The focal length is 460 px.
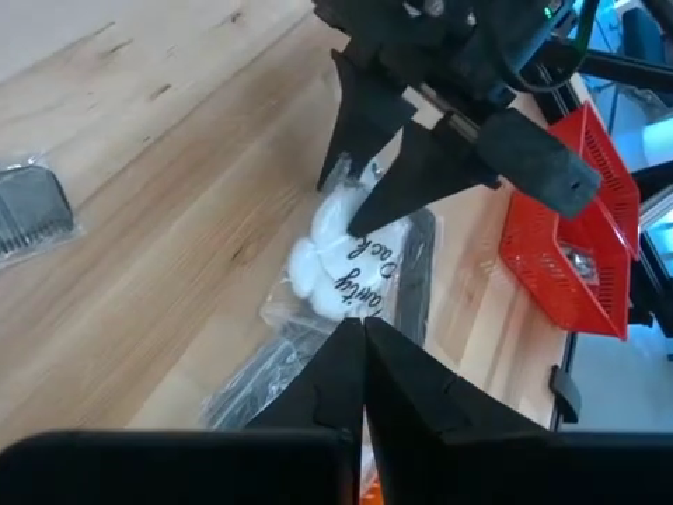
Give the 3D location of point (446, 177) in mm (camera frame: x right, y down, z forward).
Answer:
(55, -37, 228)

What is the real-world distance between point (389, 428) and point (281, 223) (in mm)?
191

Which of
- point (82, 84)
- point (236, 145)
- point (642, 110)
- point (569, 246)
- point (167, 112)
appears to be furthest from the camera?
point (642, 110)

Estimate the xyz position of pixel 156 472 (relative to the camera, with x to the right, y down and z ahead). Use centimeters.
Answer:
(-1.4, 1.6, 3.3)

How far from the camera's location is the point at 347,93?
0.814ft

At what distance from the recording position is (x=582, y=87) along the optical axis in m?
0.618

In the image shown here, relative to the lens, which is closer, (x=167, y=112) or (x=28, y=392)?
(x=28, y=392)

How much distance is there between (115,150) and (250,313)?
0.331 feet

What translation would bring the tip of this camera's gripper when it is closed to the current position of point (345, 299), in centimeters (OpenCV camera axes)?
(-0.3, 0.7, 14.9)

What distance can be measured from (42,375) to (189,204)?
98mm

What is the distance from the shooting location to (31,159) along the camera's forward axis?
182 millimetres

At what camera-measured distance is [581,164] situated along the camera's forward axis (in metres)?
0.178

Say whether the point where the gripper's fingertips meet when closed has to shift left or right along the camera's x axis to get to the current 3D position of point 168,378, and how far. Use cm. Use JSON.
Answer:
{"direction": "left", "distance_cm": 8.3}

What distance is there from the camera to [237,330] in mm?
228

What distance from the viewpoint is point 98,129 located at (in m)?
0.202

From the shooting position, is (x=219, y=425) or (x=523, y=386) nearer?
(x=219, y=425)

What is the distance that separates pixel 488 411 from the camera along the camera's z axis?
6.2cm

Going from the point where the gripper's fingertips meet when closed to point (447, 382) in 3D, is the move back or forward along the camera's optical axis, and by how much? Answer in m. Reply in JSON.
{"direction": "back", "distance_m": 0.039}

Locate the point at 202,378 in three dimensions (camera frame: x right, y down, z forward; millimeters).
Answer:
(-63, 59, 211)

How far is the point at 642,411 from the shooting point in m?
2.744

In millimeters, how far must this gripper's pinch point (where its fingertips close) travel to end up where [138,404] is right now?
130

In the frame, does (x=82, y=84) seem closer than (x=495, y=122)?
No

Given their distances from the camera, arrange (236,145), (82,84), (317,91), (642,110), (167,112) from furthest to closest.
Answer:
(642,110) → (317,91) → (236,145) → (167,112) → (82,84)

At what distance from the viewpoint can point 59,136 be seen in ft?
0.625

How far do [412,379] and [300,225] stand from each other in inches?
7.98

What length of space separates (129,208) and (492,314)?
30.2 cm

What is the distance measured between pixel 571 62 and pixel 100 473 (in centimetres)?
59.2
